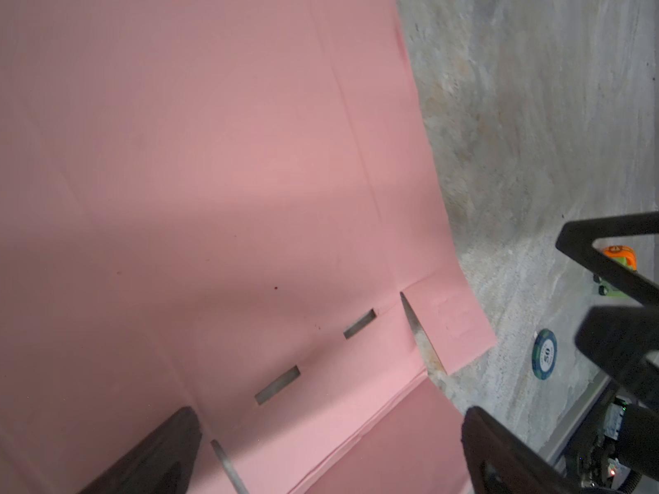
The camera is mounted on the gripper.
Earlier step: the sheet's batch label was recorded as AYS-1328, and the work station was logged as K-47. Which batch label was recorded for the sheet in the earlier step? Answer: The recorded batch label was AYS-1328.
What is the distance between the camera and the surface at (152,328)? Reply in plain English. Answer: It's about 0.089 metres away.
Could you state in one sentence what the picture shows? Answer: The picture shows a close view of a creased pink sheet with slots cut into it, resting on a grey surface beside a blue chip, with dark gripper parts in the foreground.
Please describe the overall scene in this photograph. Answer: A large pink sheet with cut slots, crease lines and a small tab lies on a mottled grey surface. To its right are a round blue chip with a pale centre and a small orange and green object, partly hidden by a dark gripper part. Further dark gripper parts appear along the lower edge, and some dark items are visible in the lower right corner.
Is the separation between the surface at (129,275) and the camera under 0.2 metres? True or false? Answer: True.
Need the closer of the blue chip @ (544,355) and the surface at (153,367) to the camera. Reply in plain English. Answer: The closer one is the surface at (153,367).
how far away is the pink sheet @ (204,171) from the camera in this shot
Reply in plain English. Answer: 0.097 metres.
